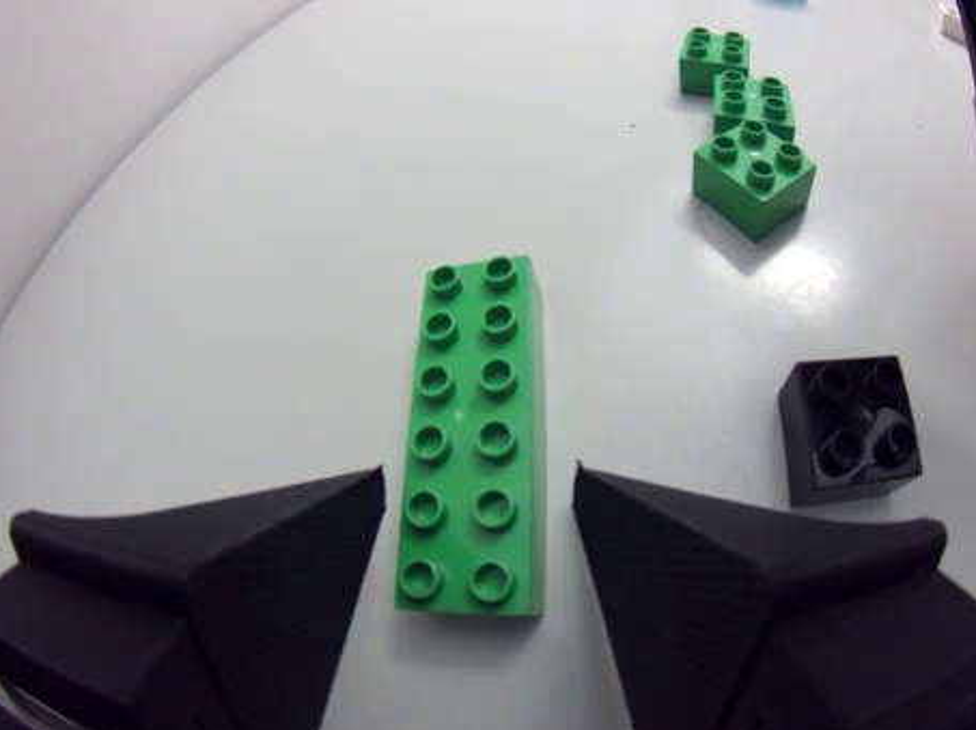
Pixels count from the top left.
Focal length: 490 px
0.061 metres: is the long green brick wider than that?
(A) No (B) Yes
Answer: (A) No
